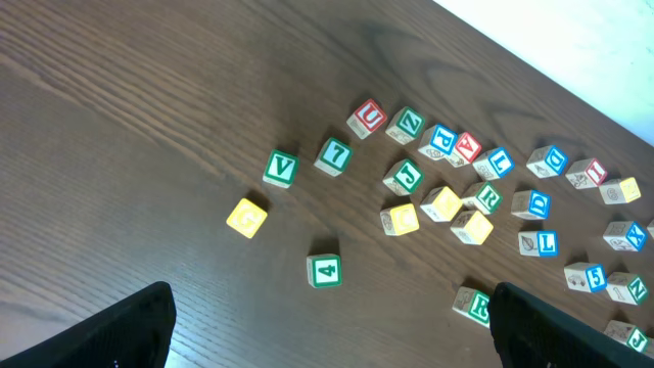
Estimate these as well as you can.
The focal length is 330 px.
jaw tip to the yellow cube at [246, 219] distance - 250 millimetres.
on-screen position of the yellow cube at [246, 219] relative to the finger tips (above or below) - Above.
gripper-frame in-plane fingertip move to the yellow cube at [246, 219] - Left by 82 millimetres, down by 105 millimetres.
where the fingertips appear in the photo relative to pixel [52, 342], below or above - Above.
